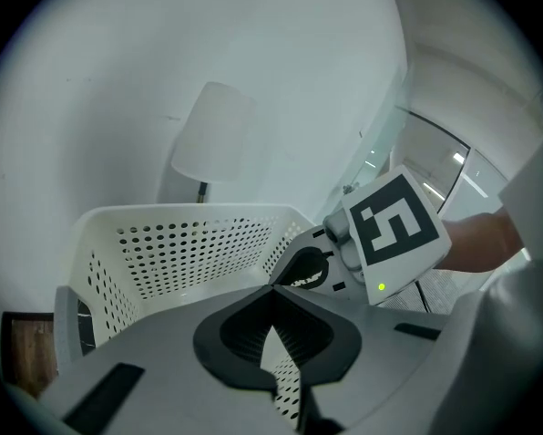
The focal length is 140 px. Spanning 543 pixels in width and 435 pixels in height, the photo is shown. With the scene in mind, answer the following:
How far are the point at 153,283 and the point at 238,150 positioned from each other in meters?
0.29

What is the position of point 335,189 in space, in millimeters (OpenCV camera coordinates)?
(520, -229, 1043)

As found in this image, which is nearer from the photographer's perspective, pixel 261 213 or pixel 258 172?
pixel 261 213

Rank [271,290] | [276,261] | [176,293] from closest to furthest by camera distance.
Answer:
[271,290], [176,293], [276,261]

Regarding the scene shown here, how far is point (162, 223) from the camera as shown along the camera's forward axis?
0.468ft

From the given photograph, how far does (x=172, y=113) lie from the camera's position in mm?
250

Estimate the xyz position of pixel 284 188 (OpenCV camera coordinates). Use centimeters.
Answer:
(6.9, -15.2, 70.2)

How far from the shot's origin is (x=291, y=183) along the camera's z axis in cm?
70.9

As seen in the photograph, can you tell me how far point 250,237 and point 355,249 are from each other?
0.21m

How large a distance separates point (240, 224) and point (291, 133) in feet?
1.55

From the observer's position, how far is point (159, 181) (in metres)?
0.33

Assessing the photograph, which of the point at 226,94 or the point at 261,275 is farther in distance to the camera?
the point at 261,275

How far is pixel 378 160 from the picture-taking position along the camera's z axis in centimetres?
113.5

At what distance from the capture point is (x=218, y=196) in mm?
493

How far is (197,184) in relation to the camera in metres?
0.41

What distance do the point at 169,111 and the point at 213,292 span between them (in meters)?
0.45

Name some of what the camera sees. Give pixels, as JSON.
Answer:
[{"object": "perforated basket wall", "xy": [284, 384]}]

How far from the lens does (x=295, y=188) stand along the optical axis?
2.477 ft
